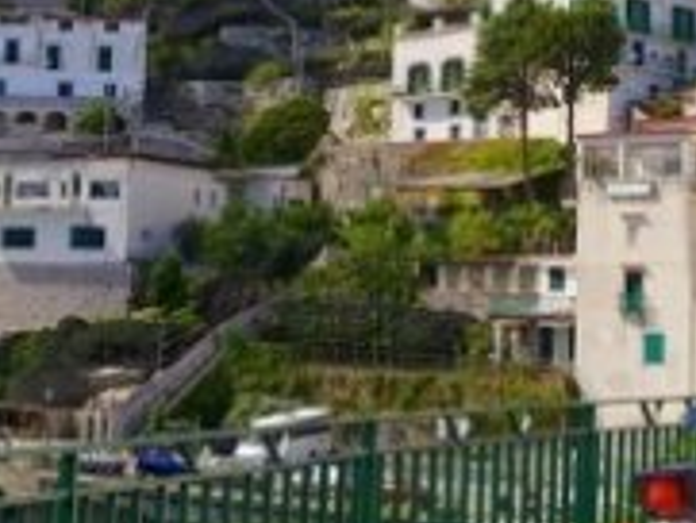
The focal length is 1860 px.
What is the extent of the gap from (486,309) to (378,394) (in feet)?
14.7

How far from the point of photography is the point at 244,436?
6.25 meters

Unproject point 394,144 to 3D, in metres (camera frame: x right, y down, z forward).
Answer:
(1.56, -3.96, 62.63)

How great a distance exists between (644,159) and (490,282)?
6.25 m

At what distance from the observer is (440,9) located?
73.4m

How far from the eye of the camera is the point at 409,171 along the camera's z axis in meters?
60.0

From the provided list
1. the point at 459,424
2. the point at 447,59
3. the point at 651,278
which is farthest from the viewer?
the point at 447,59

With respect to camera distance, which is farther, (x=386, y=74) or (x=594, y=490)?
(x=386, y=74)

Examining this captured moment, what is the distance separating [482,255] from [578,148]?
3948 millimetres

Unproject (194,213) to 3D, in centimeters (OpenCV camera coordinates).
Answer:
(-487, -154, 5905)

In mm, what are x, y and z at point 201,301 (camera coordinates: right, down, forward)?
(-4176, 1133, 53463)

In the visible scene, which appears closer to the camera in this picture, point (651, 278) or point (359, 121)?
point (651, 278)

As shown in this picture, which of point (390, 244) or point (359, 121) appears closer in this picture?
point (390, 244)

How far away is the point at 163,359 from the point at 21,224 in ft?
31.1

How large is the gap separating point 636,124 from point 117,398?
1789 centimetres

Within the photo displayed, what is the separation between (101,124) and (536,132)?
1876 cm

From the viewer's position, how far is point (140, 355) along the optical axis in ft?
165

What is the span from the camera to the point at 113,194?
5587 cm

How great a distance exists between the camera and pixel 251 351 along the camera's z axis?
1931 inches

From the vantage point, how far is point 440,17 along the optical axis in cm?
6749

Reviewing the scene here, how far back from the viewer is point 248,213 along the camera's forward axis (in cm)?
5742

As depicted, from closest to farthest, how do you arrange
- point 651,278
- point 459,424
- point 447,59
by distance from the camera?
point 459,424
point 651,278
point 447,59

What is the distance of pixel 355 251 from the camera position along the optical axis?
5303 cm
